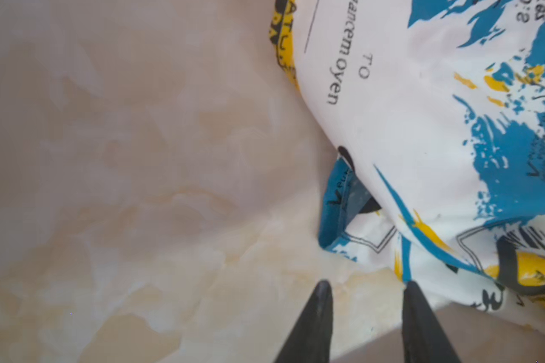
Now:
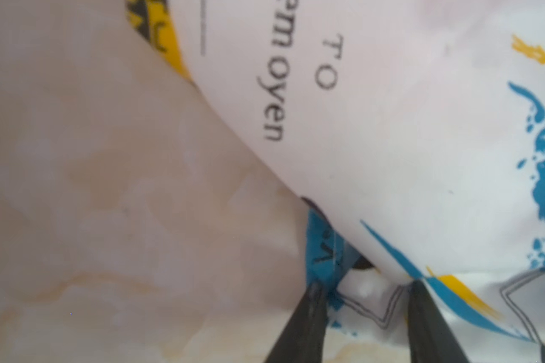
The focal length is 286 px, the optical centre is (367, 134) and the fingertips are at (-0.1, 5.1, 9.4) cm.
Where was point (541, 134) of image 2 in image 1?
[474, 126]
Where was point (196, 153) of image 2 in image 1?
[276, 118]
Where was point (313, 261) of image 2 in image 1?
[328, 203]
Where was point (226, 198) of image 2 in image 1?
[289, 149]
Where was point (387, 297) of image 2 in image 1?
[384, 231]
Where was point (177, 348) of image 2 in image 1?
[236, 255]
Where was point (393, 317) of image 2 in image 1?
[388, 246]
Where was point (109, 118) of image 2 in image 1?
[232, 89]
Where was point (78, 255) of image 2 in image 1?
[189, 172]
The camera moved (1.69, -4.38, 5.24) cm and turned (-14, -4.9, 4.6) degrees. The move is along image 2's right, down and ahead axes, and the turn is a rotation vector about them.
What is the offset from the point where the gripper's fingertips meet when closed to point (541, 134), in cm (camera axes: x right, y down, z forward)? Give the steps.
Same point in image 1: (474, 126)
Lens distortion: small
Corrected for the turn = (474, 126) rotated by (14, 4.9, -4.6) degrees = (504, 42)
Disparity in y = 42 - 134 = -92 px
Pixels from centre = 42 - 134 = -92 px
Depth = (focal length * move down - pixels from centre * move ahead) / disparity = (286 * (-4.38) - (-92) * 5.24) / (-92) = (-1252.68 - (-482.08)) / (-92) = -770.6 / (-92) = 8.4 cm
Right of the camera = (x - centre x) * depth / focal length = (541 - 367) * 8.4 / 286 = 5.1 cm
Down from the camera = (y - centre y) * depth / focal length = (134 - 134) * 8.4 / 286 = 0.0 cm
From the fingertips = (right, down, depth) - fingertips = (5.1, 0.0, 8.4) - (-0.1, 5.1, 9.4) = (5.2, -5.1, -1.0) cm
Is that point where the fingertips would close? no
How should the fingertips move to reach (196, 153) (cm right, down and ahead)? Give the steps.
Same point in image 1: (276, 118)
Lens distortion: small
Corrected for the turn = (276, 118) rotated by (14, 4.9, -4.6) degrees = (295, 53)
Disparity in y = 53 - 153 = -100 px
Pixels from centre = 53 - 134 = -81 px
Depth = (focal length * move down - pixels from centre * move ahead) / disparity = (286 * (-4.38) - (-81) * 5.24) / (-100) = (-1252.68 - (-424.44)) / (-100) = -828.24 / (-100) = 8.3 cm
Right of the camera = (x - centre x) * depth / focal length = (196 - 367) * 8.3 / 286 = -5.0 cm
Down from the camera = (y - centre y) * depth / focal length = (153 - 134) * 8.3 / 286 = 0.6 cm
From the fingertips = (right, down, depth) - fingertips = (-5.0, 0.6, 8.3) - (-0.1, 5.1, 9.4) = (-4.9, -4.5, -1.1) cm
Is that point where the fingertips would close? no
